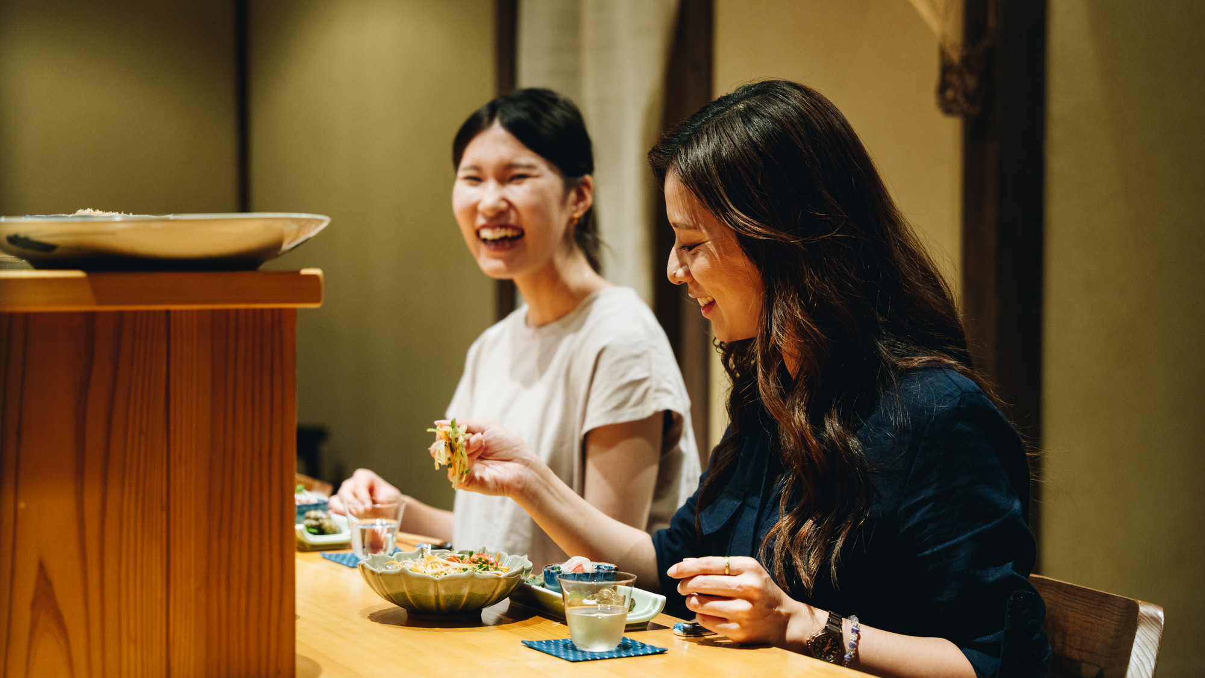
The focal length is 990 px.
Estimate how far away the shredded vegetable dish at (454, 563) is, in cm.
147.5
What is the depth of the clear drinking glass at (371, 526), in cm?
179.3
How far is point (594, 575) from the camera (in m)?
1.387
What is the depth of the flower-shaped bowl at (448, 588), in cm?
144.0
